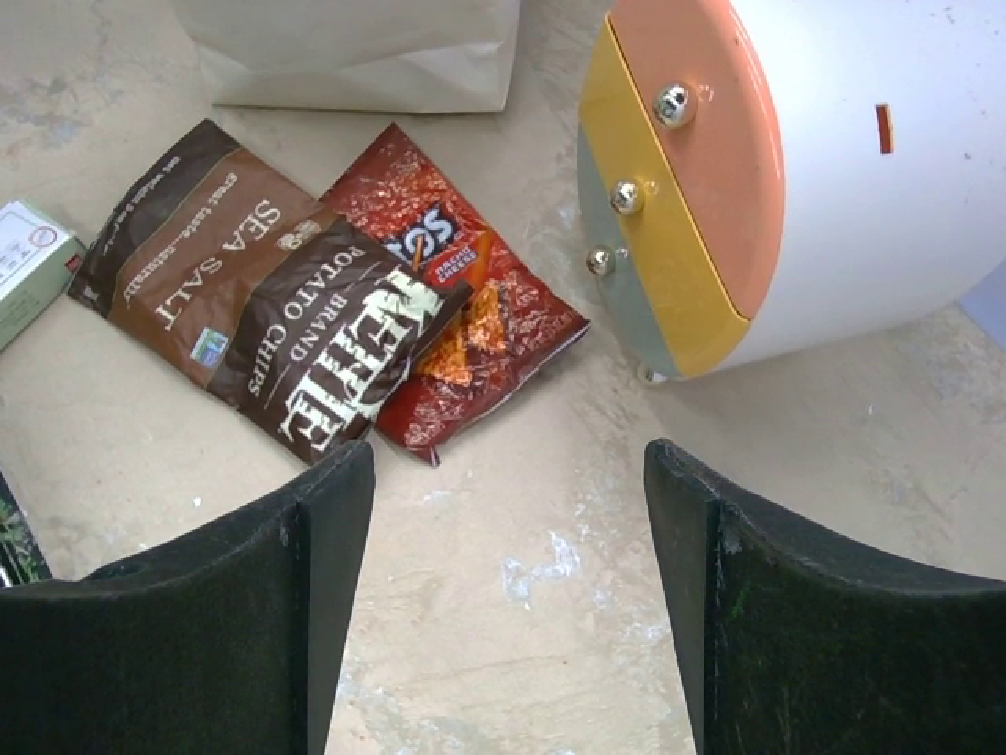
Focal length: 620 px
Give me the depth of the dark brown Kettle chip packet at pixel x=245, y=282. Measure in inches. 17.0 in
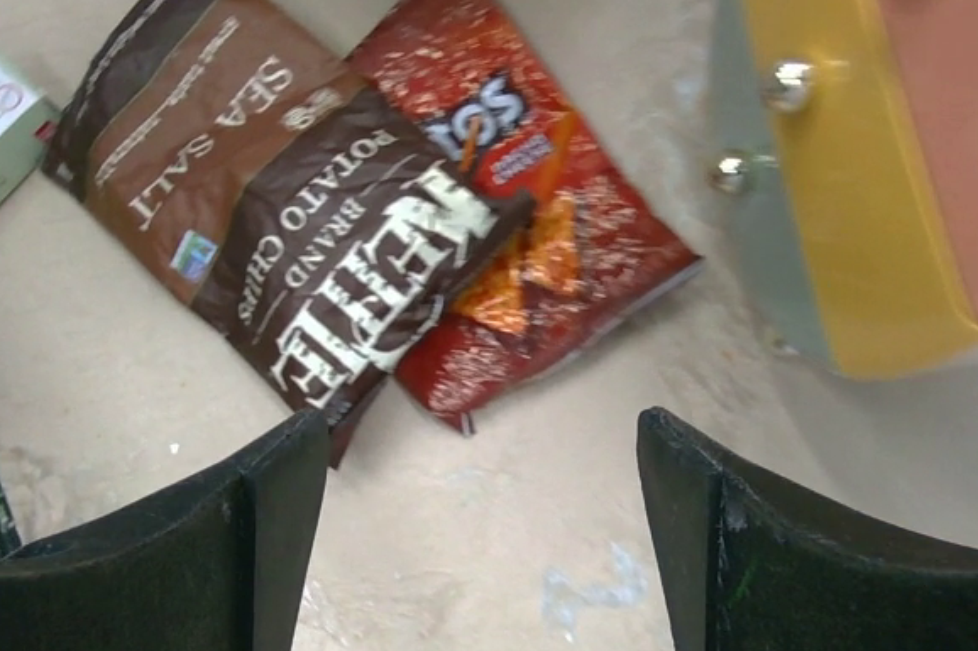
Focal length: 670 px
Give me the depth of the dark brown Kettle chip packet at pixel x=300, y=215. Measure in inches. 13.4 in
